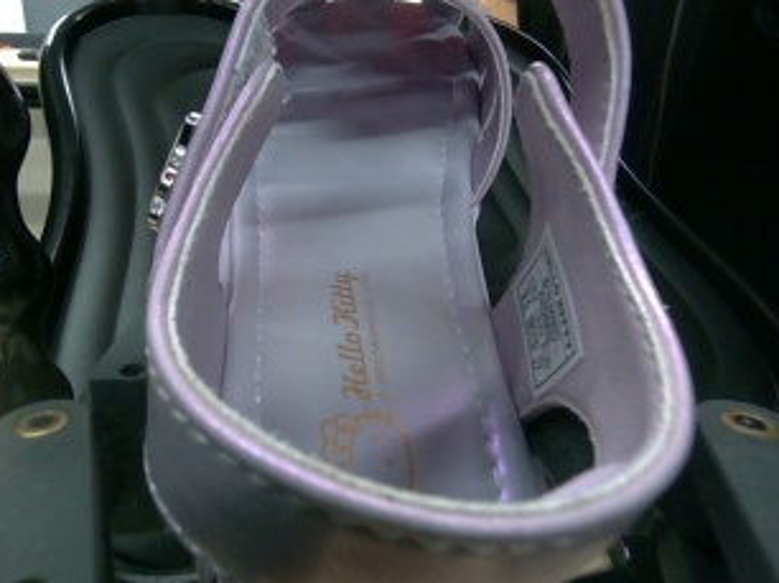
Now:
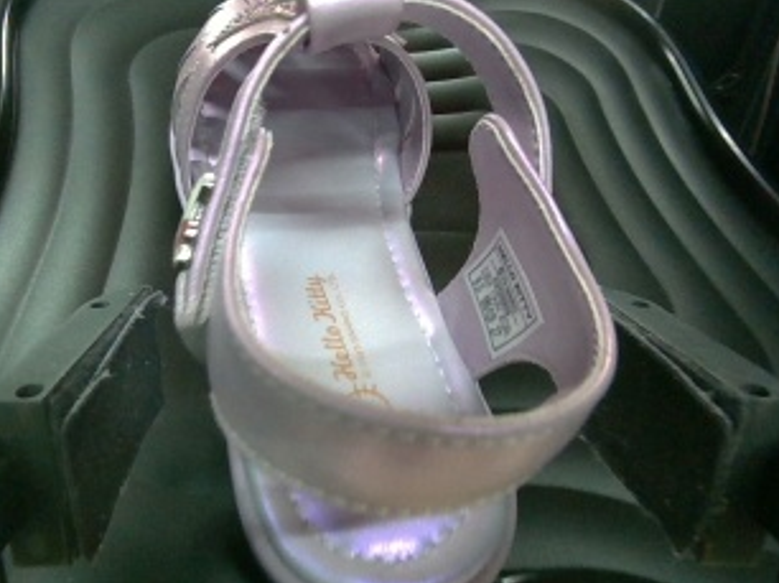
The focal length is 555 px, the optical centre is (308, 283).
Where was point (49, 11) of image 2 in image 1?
[90, 54]
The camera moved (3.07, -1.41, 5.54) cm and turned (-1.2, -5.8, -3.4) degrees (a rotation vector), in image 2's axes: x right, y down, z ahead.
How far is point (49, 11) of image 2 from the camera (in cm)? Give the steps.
Same point in image 1: (90, 54)
Lens distortion: small
Corrected for the turn = (90, 54) rotated by (1.2, 5.8, 3.4) degrees = (165, 37)
Parallax in x = 165 - 49 = 116 px
Pixels from centre = 165 - 308 = -143 px
Depth = (focal length · move right - pixels from centre · move ahead) / parallax = (555 · 3.07 - (-143) · 5.54) / 116 = (1703.85 - (-792.22)) / 116 = 2496.07 / 116 = 21.5 cm
